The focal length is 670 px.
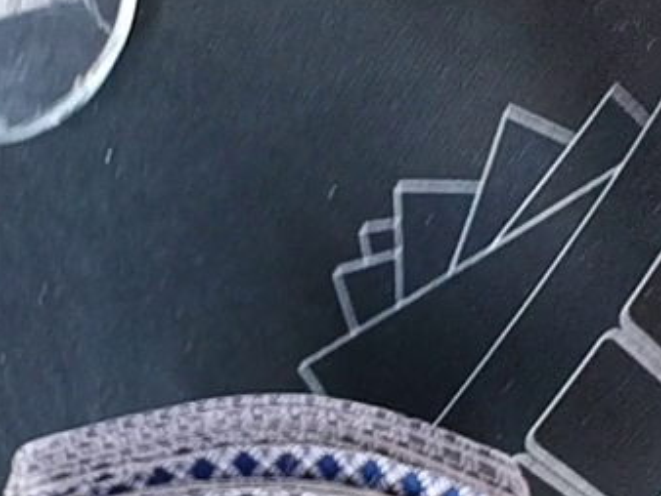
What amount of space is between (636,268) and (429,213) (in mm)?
51

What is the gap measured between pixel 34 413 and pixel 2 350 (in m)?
0.016

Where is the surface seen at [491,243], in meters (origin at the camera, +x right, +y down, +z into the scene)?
(0.034, -0.001, 0.138)

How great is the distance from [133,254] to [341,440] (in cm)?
8.3

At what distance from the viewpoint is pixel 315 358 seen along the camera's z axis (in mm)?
138

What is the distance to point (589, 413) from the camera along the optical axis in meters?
0.144

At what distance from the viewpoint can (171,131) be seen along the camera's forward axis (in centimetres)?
13.1

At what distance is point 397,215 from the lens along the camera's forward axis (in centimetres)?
13.6

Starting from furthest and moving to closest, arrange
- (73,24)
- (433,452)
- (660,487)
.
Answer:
(660,487)
(73,24)
(433,452)

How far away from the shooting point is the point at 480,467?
6.6 cm

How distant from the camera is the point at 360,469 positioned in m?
0.060

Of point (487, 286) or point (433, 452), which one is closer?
point (433, 452)

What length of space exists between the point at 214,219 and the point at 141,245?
16mm

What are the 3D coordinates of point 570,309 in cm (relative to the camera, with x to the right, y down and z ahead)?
(5.3, 1.2, 14.1)

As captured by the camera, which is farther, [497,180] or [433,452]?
[497,180]

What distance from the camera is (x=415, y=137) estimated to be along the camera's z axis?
13.4cm

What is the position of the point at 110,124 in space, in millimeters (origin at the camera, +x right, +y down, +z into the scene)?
(-44, -26, 130)

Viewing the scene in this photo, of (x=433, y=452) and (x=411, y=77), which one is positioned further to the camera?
(x=411, y=77)

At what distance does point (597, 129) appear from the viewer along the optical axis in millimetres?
137

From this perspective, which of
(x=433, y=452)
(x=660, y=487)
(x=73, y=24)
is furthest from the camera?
(x=660, y=487)

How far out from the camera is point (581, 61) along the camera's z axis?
0.135 m

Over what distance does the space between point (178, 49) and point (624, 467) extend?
5.48 inches
